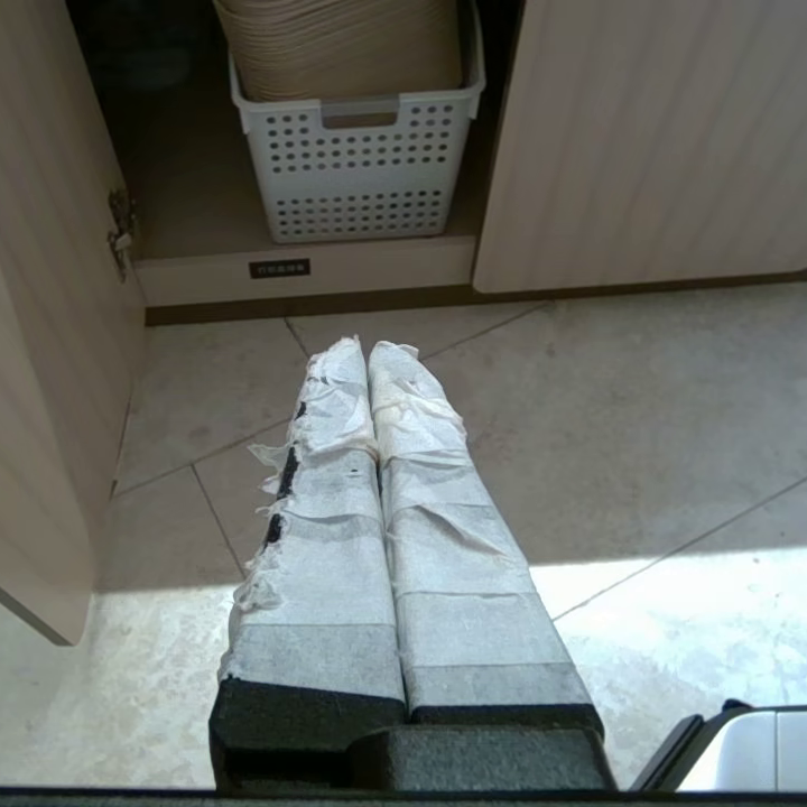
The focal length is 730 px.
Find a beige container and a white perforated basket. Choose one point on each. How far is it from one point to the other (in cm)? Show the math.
Beige container: pixel (321, 48), depth ~ 70.3 cm
White perforated basket: pixel (355, 181), depth ~ 81.0 cm
Offset across the image ~ 10.4 cm
Depth offset = 81.0 - 70.3 = 10.7 cm
Total distance = sqrt(offset across the image**2 + depth offset**2) = sqrt(10.4**2 + 10.7**2) = 14.9 cm
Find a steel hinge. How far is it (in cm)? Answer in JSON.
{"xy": [121, 205], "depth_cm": 79.7}
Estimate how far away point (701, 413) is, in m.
0.817
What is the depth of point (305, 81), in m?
0.727
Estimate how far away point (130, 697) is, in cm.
69.6
